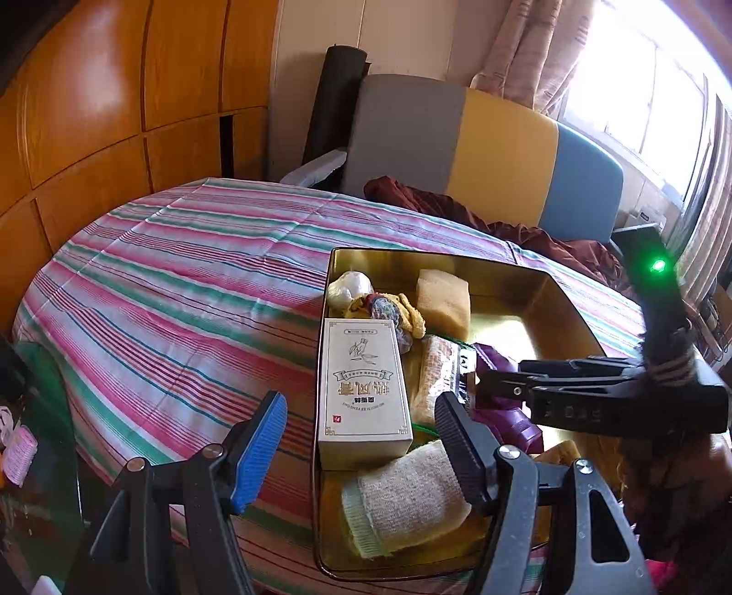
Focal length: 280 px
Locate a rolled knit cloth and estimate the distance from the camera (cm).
(407, 494), 12.2cm

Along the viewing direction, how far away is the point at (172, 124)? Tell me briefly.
It's roughly 56.9cm from the lens.

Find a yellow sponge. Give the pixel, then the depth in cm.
(444, 298), 26.0cm

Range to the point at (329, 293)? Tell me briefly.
Somewhere near 24.6cm.

